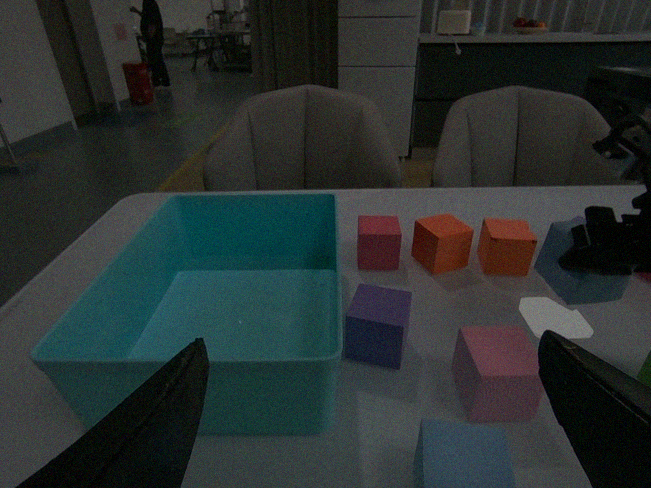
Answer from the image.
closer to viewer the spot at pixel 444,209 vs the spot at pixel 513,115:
the spot at pixel 444,209
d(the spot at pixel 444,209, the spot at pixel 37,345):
25.7 inches
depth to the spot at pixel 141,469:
2.8 inches
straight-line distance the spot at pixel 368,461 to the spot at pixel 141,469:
12.1 inches
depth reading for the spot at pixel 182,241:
23.1 inches
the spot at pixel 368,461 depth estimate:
13.2 inches
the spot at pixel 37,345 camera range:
12.1 inches
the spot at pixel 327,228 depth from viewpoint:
22.9 inches
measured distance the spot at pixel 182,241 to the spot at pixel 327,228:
8.3 inches
